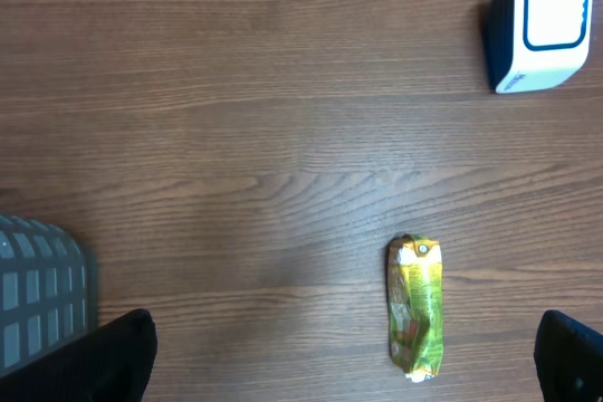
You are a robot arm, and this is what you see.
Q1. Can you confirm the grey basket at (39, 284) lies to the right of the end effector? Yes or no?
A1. no

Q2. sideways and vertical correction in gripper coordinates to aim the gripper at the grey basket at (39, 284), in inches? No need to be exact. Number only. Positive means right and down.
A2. (-9, 4)

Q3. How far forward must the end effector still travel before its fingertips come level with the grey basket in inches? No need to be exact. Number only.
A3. 6

